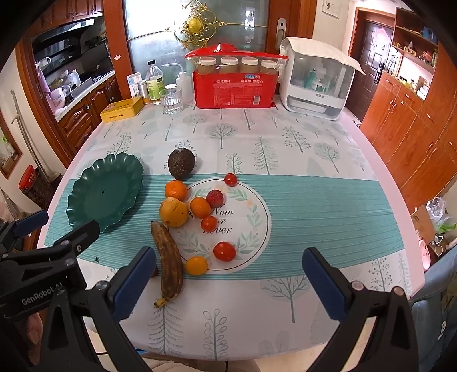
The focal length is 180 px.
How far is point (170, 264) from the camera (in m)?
0.249
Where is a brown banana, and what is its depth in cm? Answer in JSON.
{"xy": [170, 257], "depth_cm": 25.5}
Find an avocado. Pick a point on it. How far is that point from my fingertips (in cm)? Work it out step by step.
Where the fingertips would meet: at (230, 245), depth ≈ 12.9 cm
Avocado: at (181, 159), depth ≈ 34.9 cm
Forward = object depth - fingertip depth = 34.9 - 12.9 = 22.0 cm
Right of the fingertips ≈ -10.0 cm
Down from the fingertips ≈ -11.4 cm
Distance = sqrt(forward^2 + right^2 + down^2) = sqrt(22.0^2 + (-10.0)^2 + (-11.4)^2) = 26.7 cm
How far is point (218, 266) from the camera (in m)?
0.280
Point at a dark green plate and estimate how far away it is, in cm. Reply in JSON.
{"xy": [107, 189], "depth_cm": 35.9}
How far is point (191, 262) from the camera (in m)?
0.258
